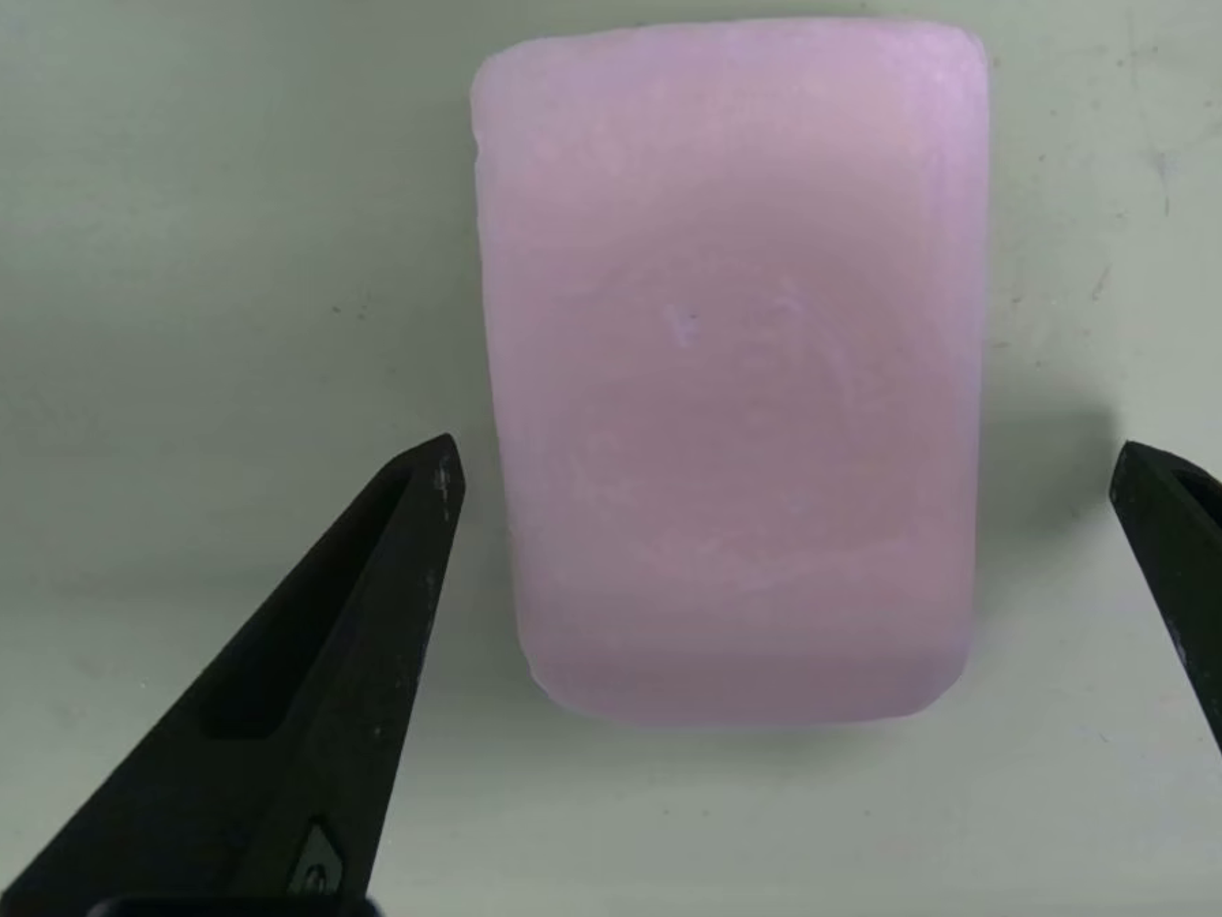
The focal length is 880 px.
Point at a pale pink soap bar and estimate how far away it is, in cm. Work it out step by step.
Pixel: (731, 172)
Endpoints: (491, 371), (978, 371)
Size in pixels = 978 - 491 = 487 px
True size: about 5.8 cm
Depth = focal length * true size / size in pixels = 880 * 5.8 / 487 = 10.5 cm
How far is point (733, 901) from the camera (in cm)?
15.4
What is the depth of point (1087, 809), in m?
0.148
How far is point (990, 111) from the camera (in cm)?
12.1
